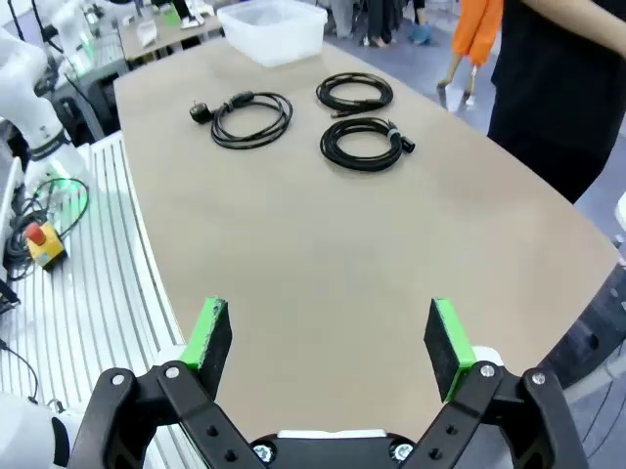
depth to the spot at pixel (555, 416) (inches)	2.8
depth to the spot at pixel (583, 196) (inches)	66.2
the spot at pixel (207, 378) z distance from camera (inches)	4.1
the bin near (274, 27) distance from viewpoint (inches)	27.9
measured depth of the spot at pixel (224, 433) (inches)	2.9
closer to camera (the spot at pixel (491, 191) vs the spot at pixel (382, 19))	spot at pixel (491, 191)
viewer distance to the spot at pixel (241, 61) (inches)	33.7
